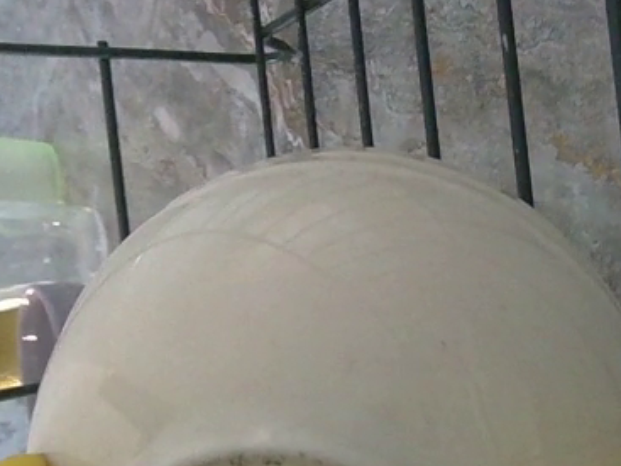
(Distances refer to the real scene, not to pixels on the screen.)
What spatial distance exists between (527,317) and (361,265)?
0.021 m

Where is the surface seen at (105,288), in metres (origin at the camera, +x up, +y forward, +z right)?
(-0.008, 0.098, -0.030)

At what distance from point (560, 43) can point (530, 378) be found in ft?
0.360

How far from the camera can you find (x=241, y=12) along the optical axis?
0.924ft

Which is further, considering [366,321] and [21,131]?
[21,131]

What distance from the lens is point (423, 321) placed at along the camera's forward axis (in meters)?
0.078

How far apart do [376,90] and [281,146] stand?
6.1 cm

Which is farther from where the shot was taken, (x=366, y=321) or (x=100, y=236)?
(x=100, y=236)

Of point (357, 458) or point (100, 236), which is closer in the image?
point (357, 458)

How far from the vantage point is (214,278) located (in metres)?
0.087

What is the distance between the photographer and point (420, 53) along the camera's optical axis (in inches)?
6.90

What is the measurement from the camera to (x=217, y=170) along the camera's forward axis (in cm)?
31.2

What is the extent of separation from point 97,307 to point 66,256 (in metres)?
0.472

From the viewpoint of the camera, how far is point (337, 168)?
0.311ft

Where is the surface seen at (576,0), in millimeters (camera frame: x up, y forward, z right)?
(55, 155, 63)

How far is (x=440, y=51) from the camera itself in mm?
192

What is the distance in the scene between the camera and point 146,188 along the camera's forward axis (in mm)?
388

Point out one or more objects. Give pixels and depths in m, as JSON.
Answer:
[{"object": "bowl", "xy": [356, 365], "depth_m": 0.076}]
